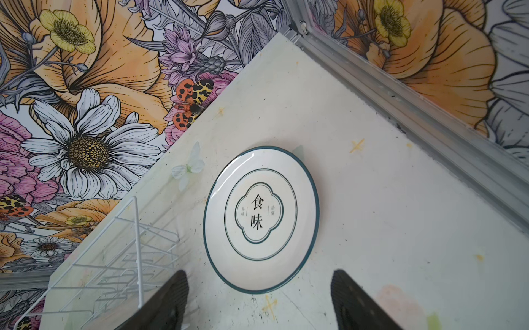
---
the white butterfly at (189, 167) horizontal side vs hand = left
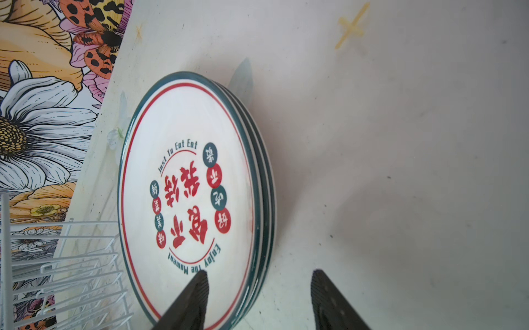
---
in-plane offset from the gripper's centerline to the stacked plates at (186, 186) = left 6.3 centimeters, up 0.4 centimeters
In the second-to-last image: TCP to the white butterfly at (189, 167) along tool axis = 33.5 centimeters
